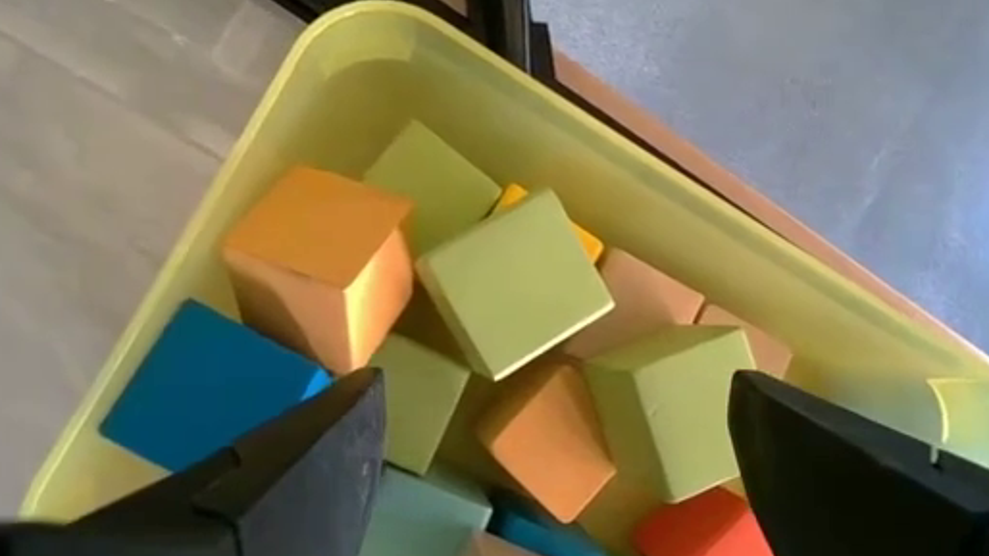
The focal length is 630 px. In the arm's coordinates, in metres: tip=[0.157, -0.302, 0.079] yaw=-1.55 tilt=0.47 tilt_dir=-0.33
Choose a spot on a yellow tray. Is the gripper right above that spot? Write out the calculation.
Yellow tray: pixel (293, 89)
Where the gripper would land: (498, 391)
Offset right in the picture ≈ -0.047 m
Offset up in the picture ≈ 0.059 m
Picture right, in the arm's axes = (cos(yaw), sin(yaw)) = (cos(-1.55), sin(-1.55)) = (0.021, -1.000)
Picture up, in the arm's axes = (-sin(yaw), cos(yaw)) = (1.000, 0.021)
Move = offset right · picture right + offset up · picture up = -0.047 · (0.021, -1.000) + 0.059 · (1.000, 0.021) = (0.058, 0.048) m
Target = tip + move = (0.157, -0.302) + (0.058, 0.048) = (0.215, -0.254) m
Distance to move = √(0.058² + 0.048²) = 0.075 m
Lined up (within 0.02 m)? 0.075 ≥ 0.02, so no
